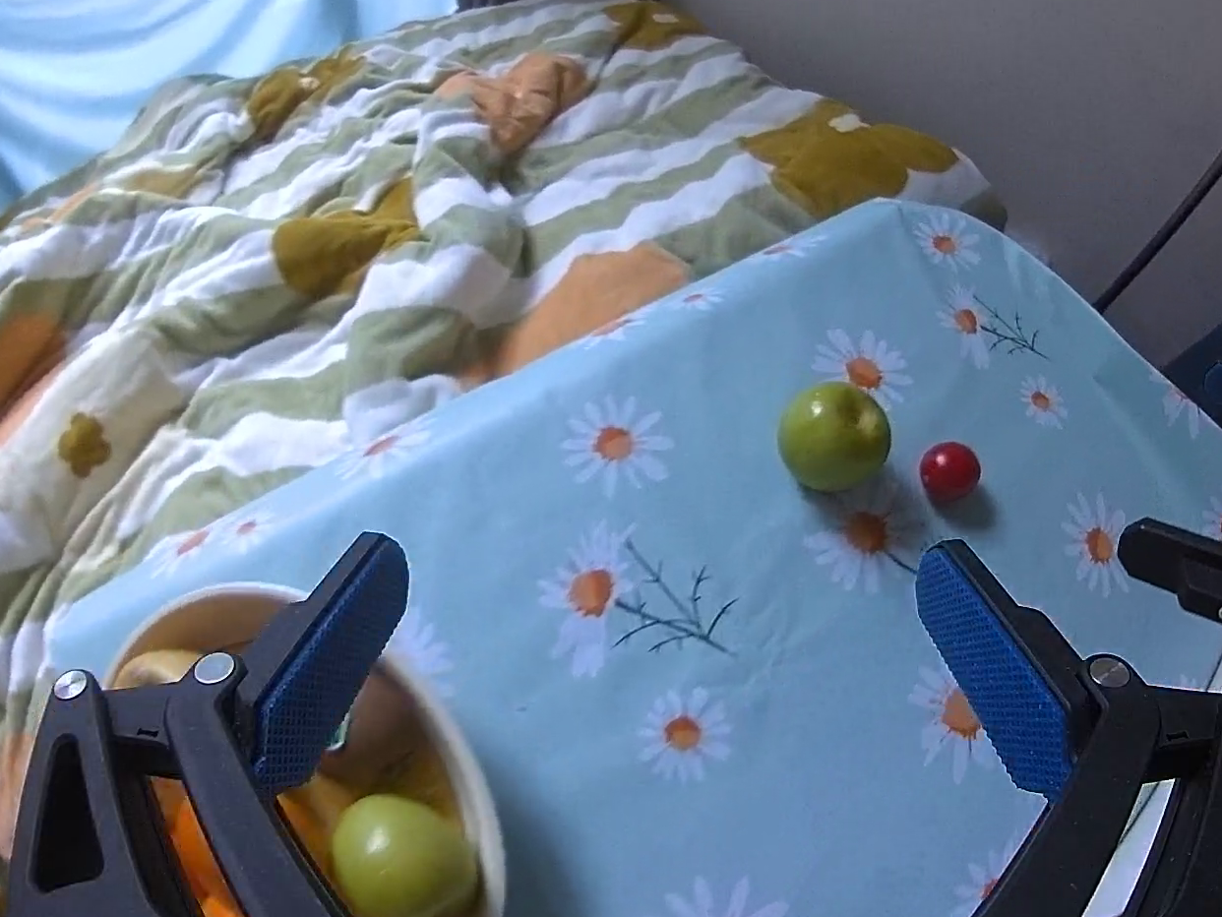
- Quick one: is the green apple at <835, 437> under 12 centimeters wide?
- Yep
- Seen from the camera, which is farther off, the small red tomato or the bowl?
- The small red tomato
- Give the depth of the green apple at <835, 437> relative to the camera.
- 25.4 centimeters
